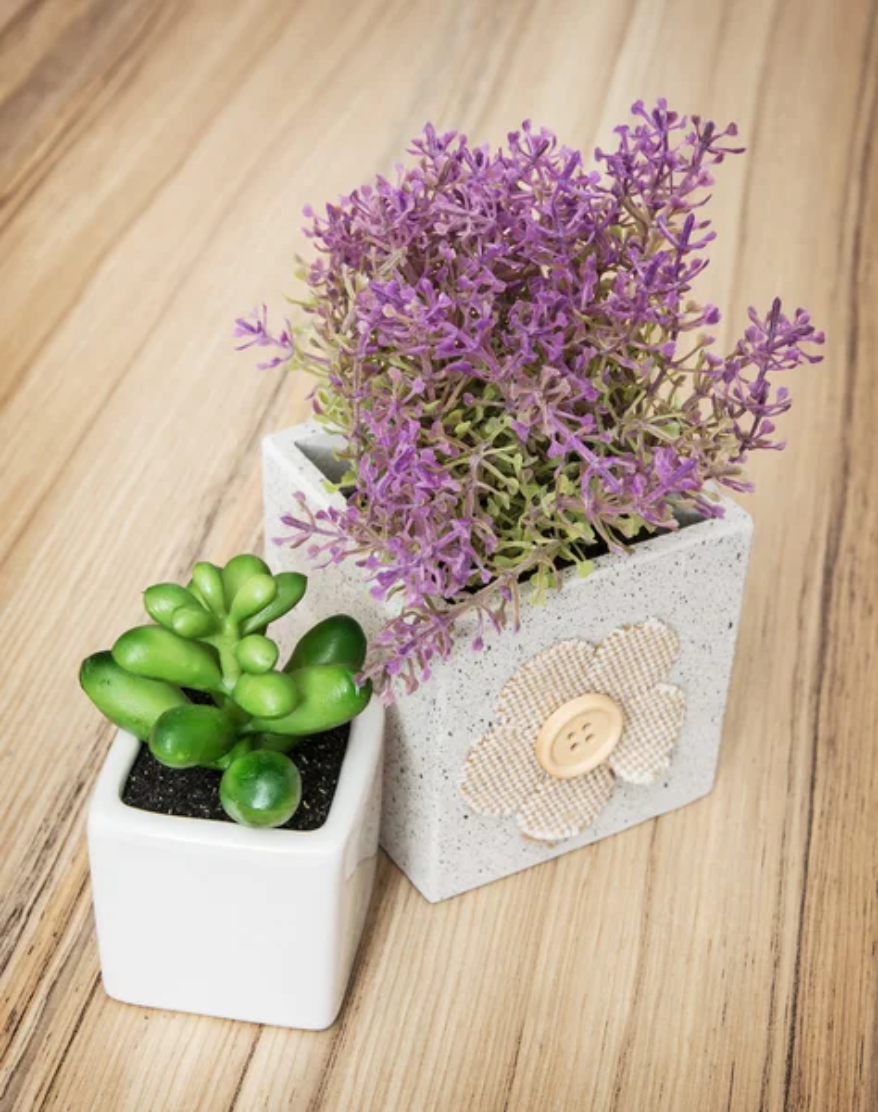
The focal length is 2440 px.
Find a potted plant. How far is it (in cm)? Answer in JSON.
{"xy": [530, 480], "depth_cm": 59.8}
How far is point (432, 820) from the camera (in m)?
0.63
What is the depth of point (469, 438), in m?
0.60
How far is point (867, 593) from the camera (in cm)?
76.3
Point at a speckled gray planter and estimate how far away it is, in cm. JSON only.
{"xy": [475, 681], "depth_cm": 60.7}
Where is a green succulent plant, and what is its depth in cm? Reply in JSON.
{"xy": [232, 684], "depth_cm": 59.8}
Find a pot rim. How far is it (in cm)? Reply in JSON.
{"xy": [234, 833], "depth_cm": 58.4}
